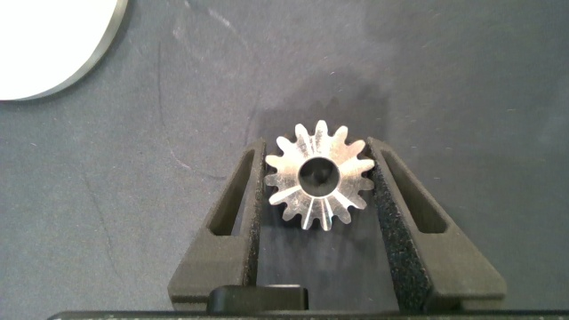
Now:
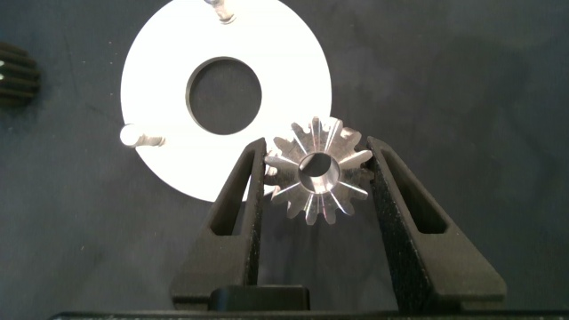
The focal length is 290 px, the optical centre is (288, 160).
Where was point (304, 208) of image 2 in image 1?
moved
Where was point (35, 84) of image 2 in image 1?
out of view
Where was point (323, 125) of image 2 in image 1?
moved
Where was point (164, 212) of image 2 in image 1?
out of view
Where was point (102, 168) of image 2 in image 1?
out of view
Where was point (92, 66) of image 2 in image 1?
out of view
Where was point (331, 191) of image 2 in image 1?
moved
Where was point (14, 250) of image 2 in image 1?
out of view
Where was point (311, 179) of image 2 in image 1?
moved
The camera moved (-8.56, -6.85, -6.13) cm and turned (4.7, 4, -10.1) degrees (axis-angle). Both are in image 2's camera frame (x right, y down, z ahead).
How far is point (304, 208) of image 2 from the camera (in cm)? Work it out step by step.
Match in image 1: it moved, so can't triangulate
Depth by eye ≈ 11.2 cm
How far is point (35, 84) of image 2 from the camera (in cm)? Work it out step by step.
Match in image 1: out of view, so can't triangulate
Depth by eye ≈ 19.7 cm
